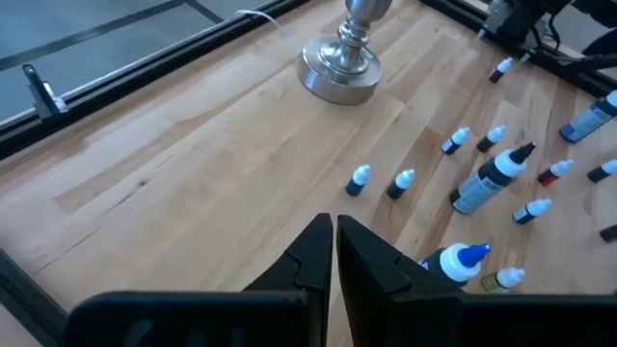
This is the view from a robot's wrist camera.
Operator: Were the blue-capped bottle at (455, 261) moved across to the gripper's other side, would it appear left of the gripper in the image?
Robot: yes
Operator: Assuming identical actual sizes, which would cover more pixels: the tiny bottle at (401, 183) or the blue-capped bottle at (455, 261)?
Robot: the blue-capped bottle
Operator: Which edge of the image, right or left, is the blue-capped bottle at (455, 261) closer to than the gripper is?
Robot: right
Operator: Reading the image line by line, starting at the top like a page of text, which of the tiny bottle at (401, 183) or the cap at (472, 254) comes later?
Robot: the cap
